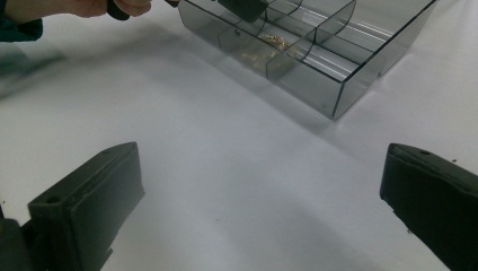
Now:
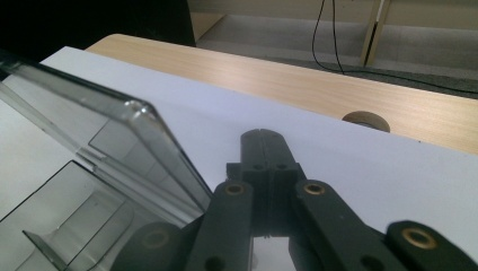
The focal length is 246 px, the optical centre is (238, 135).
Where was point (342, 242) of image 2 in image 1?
on the gripper
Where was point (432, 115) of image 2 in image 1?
out of view
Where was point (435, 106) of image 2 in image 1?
out of view
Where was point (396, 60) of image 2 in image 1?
out of view
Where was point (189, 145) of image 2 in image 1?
out of view
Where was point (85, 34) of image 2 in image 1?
out of view
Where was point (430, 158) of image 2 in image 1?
out of view
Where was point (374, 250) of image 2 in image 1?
on the gripper
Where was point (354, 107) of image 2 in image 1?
out of view
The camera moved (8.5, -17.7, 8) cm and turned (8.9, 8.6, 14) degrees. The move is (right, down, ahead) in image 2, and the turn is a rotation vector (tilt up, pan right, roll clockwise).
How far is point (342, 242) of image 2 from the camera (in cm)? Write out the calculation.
Same point in image 1: it moves with the camera, so can't triangulate
Depth ≈ 5.2 cm
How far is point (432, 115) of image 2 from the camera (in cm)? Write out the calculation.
Same point in image 1: out of view, so can't triangulate
Depth ≈ 26.7 cm
